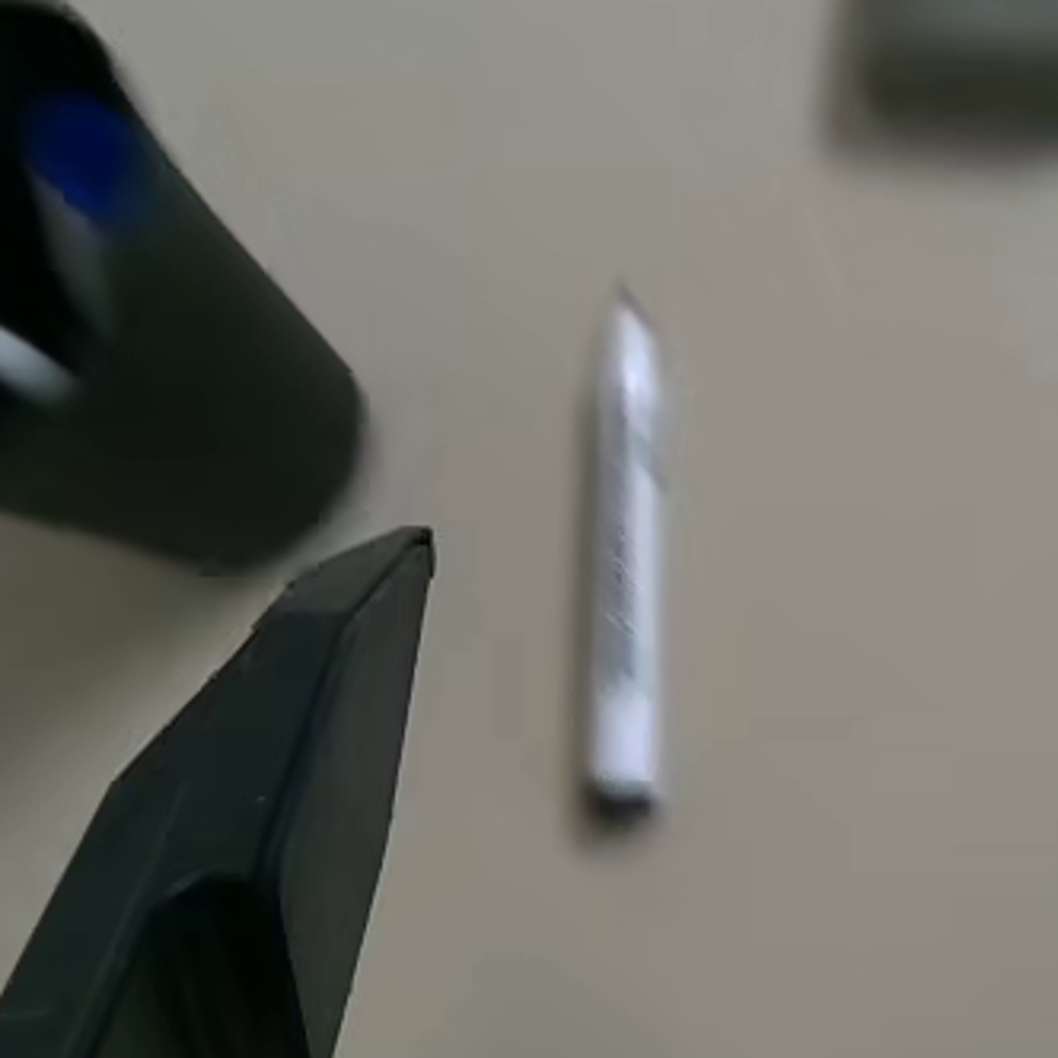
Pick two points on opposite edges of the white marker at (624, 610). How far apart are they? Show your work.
True size ≈ 12.0 cm
Opposite edges: (624, 294), (624, 811)
Apparent size = 811 - 294 = 517 px
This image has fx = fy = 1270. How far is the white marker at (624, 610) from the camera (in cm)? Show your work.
Distance = focal length * true size / apparent size = 1270 * 12.0 / 517 = 29.5 cm
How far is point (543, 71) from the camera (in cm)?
32.0
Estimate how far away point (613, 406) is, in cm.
29.3
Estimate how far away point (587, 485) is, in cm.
29.1
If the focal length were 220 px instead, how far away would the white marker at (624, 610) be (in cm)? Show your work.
Distance = focal length * true size / apparent size = 220 * 12.0 / 517 = 5.1 cm
